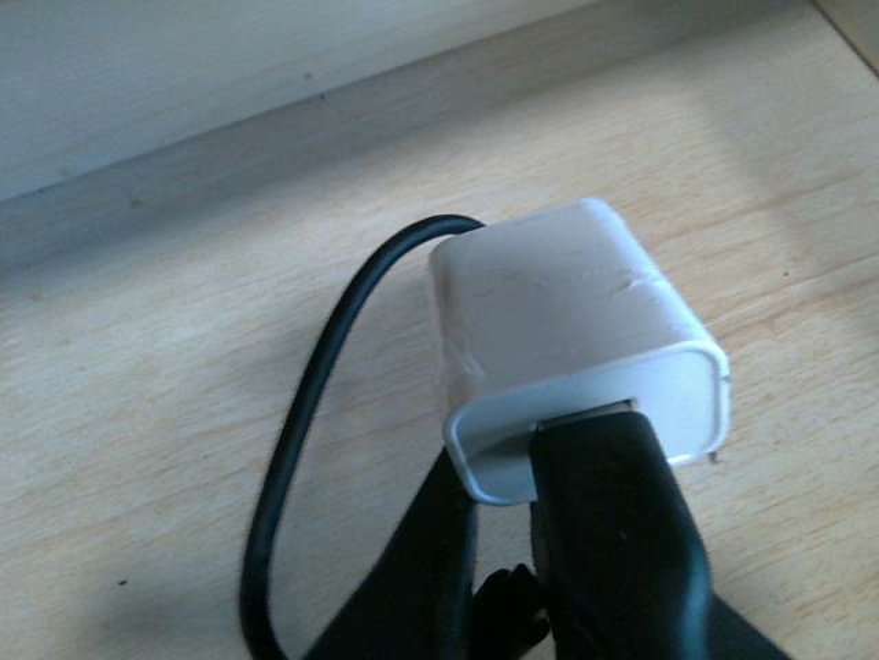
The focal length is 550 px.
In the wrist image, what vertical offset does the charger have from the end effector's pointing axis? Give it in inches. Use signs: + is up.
1.3
